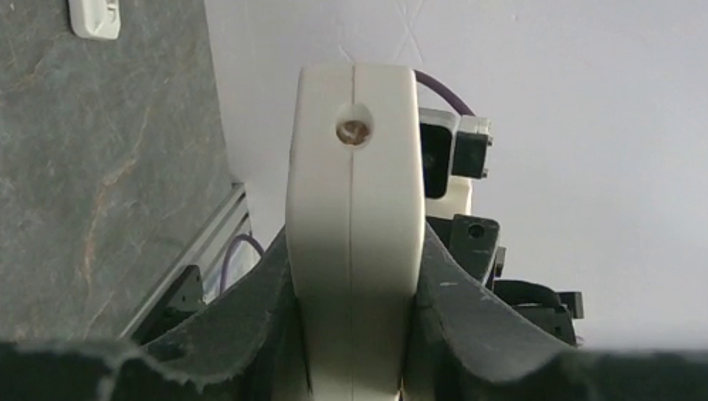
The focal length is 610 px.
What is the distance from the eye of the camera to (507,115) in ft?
2.489

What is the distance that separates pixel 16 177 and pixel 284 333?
0.352 m

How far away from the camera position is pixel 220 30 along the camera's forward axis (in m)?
0.746

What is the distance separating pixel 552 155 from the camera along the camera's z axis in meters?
0.774

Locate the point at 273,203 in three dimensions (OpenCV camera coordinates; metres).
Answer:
(-0.109, 0.003, 0.838)

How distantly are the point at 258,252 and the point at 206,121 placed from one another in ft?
0.801

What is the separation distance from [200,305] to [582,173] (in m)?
0.491

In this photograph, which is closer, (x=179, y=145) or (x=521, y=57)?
(x=179, y=145)

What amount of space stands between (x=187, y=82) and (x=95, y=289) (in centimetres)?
26.5

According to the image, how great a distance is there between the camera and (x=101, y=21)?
1.452 ft

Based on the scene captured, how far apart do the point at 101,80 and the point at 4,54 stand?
10.9 cm

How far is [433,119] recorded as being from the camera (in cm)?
30.9

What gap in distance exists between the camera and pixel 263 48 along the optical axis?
75.4cm

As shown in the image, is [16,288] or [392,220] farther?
[16,288]

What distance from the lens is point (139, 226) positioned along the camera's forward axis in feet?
1.774

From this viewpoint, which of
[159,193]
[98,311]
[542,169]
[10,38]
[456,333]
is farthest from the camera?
[542,169]

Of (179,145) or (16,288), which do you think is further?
(179,145)

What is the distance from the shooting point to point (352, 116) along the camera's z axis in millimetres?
99

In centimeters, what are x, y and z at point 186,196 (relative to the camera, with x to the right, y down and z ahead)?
(-17.5, -0.5, 64.7)

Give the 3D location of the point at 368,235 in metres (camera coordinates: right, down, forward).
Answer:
(0.002, 0.005, 0.092)

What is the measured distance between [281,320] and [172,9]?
1.946 ft

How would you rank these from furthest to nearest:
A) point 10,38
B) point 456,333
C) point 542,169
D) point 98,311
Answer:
point 542,169 → point 98,311 → point 10,38 → point 456,333

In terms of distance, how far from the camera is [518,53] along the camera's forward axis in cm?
72.7
